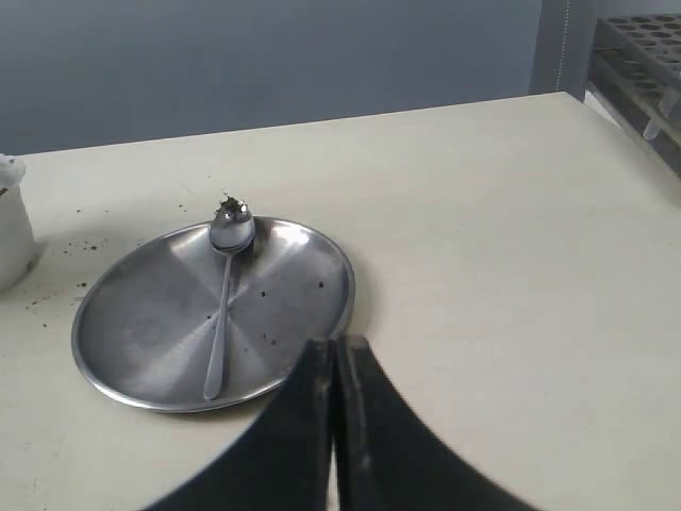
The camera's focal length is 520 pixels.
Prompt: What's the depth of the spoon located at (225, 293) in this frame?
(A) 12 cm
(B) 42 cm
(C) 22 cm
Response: B

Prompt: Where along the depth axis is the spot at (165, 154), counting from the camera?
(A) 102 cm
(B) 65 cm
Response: B

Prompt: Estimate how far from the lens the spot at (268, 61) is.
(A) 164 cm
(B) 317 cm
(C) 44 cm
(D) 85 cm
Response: D

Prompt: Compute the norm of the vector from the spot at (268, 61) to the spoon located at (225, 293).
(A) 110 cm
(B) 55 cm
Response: B

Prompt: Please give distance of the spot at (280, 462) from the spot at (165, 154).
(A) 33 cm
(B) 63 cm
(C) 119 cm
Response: B

